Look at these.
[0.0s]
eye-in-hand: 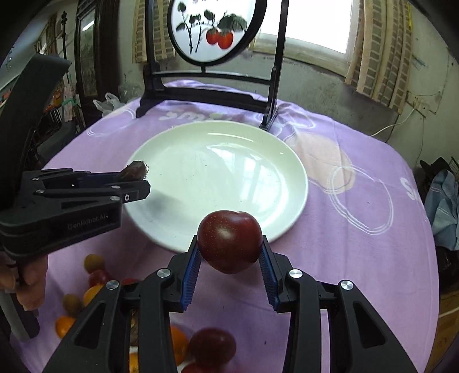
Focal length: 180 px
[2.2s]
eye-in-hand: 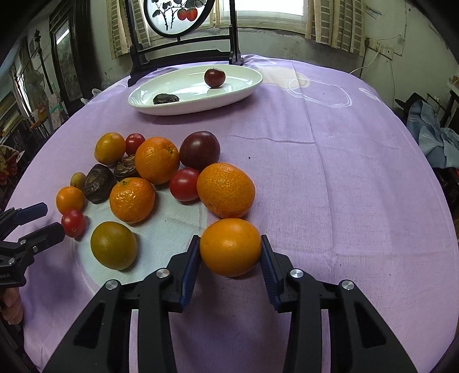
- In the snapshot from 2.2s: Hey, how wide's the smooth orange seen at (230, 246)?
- Approximately 3.7cm.
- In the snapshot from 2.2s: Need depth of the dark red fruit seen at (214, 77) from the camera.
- Approximately 28.3cm.
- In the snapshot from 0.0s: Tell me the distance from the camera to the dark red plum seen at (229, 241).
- It's roughly 9.3cm from the lens.
